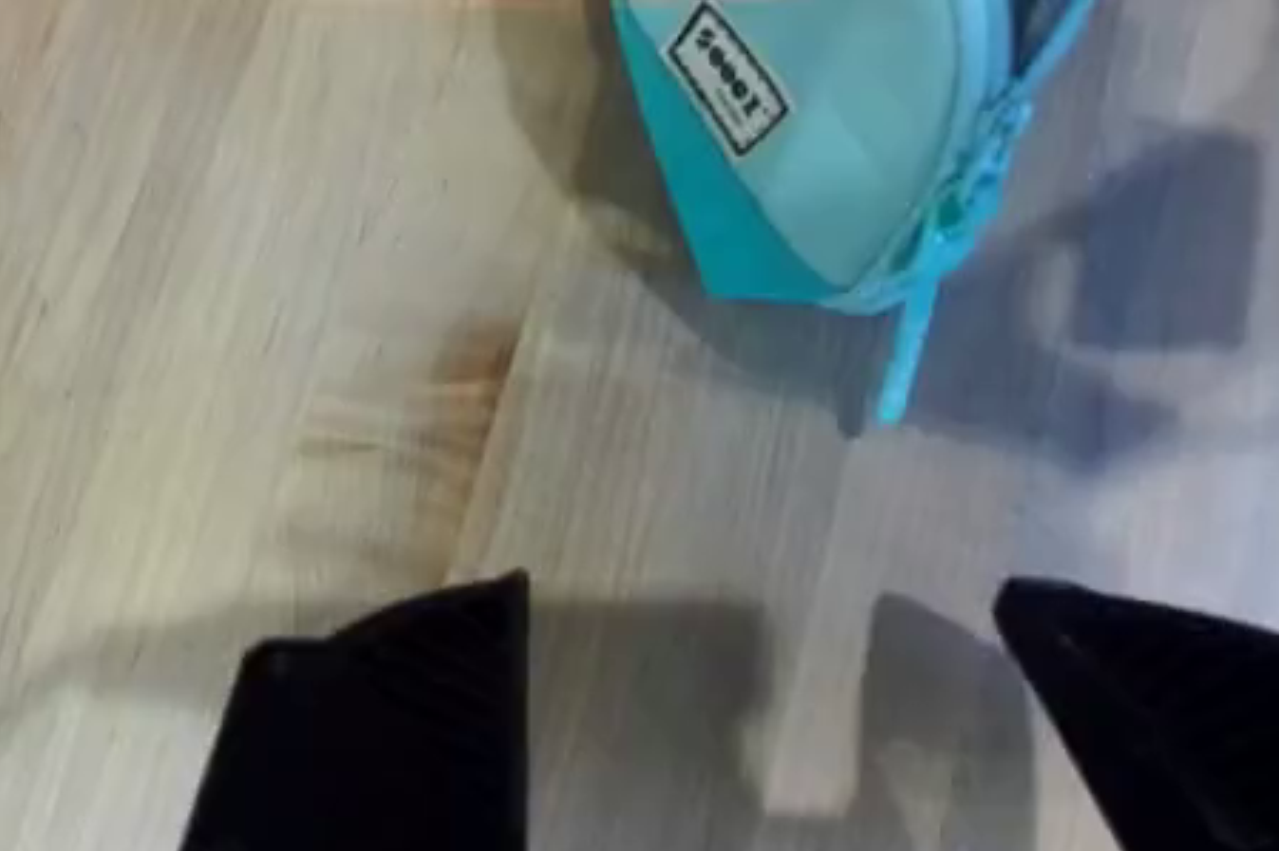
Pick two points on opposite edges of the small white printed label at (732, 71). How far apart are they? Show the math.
Physical size: about 1.6 cm
Edges: (696, 97), (754, 56)
Apparent size = sqrt((754 - 696)^2 + (97 - 56)^2) = 71 px
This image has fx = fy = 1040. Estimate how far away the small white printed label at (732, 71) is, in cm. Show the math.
Depth = focal length * physical size / apparent size = 1040 * 1.6 / 71 = 23.4 cm
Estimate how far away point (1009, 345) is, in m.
0.28
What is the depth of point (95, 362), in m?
0.26
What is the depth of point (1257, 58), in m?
0.30
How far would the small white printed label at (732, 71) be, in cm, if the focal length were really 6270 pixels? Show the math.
Depth = focal length * physical size / apparent size = 6270 * 1.6 / 71 = 141.3 cm
